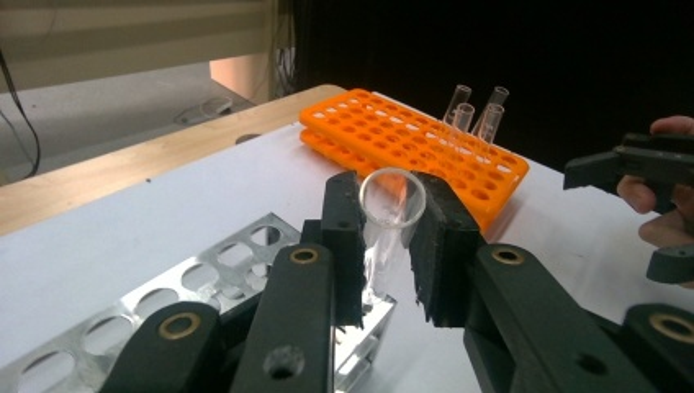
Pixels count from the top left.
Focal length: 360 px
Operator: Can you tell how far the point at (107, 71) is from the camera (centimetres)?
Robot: About 130.6 cm.
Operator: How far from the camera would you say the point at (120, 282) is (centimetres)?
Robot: 26.2 cm.
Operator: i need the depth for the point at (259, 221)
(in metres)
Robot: It's about 0.227 m away.
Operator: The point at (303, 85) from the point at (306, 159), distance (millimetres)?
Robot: Looks like 1133 mm.
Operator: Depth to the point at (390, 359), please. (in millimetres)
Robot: That's 245 mm.
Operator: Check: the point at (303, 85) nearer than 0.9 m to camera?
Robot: no
